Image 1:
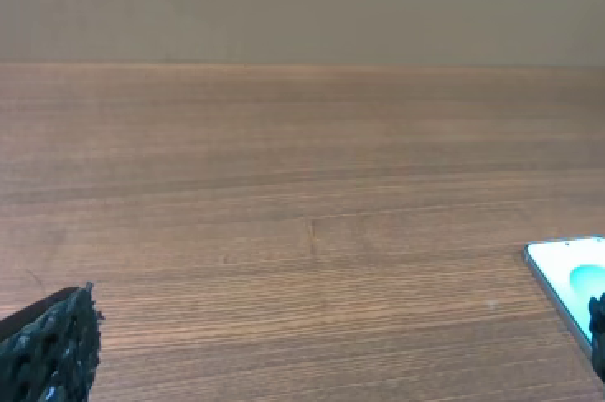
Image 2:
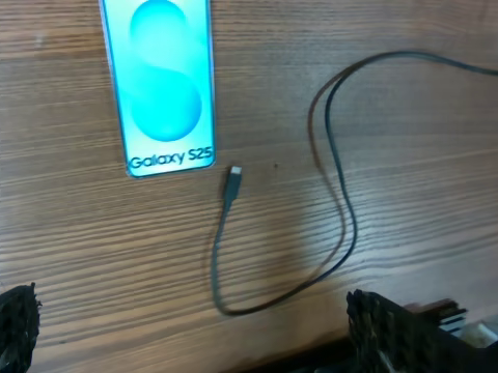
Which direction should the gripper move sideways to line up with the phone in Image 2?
left
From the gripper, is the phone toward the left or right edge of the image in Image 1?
right
